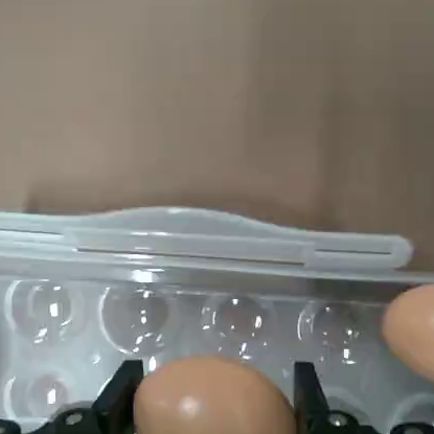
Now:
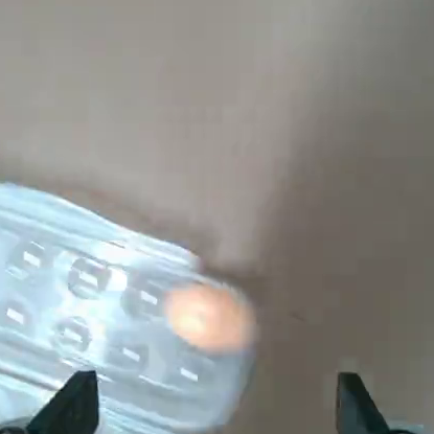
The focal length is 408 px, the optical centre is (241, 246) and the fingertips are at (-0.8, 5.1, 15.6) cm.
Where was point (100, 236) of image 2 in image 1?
[250, 256]
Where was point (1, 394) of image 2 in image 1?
out of view
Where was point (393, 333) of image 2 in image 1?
out of view
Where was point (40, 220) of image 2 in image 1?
[150, 253]
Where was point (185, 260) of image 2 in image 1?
[393, 256]
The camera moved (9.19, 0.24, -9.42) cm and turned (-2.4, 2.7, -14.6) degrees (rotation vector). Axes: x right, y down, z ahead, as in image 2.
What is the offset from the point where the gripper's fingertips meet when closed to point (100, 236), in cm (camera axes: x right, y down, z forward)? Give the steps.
Match in image 1: (250, 256)
Lens distortion: small
Without the rotation = (250, 256) rotated by (2.4, -2.7, 14.6) degrees = (230, 239)
Parallax in x = 230 − 100 = 130 px
Pixels from centre = 230 − 241 = -11 px
Depth = (focal length × move right − pixels from centre × move ahead) / parallax = (408 × 9.19 − (-11) × (-9.42)) / 130 = (3749.52 − 103.62) / 130 = 3645.9 / 130 = 28.0 cm
Right of the camera = (x − centre x) × depth / focal length = (100 − 241) × 28.0 / 408 = -9.7 cm
Down from the camera = (y − centre y) × depth / focal length = (236 − 246) × 28.0 / 408 = -0.7 cm
From the fingertips = (right, down, depth) − fingertips = (-9.7, -0.7, 28.0) − (-0.8, 5.1, 15.6) = (-8.9, -5.8, 12.4) cm
Between the fingers? no
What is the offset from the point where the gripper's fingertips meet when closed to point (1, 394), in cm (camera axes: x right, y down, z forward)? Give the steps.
Match in image 1: out of view, so can't triangulate
Depth by eye ≈ 29.7 cm
Right of the camera ≈ -17.7 cm
Down from the camera ≈ 11.0 cm
From the fingertips = (right, down, depth) − fingertips = (-17.7, 11.0, 29.7) − (-0.8, 5.1, 15.6) = (-16.9, 5.9, 14.1) cm
Between the fingers? no
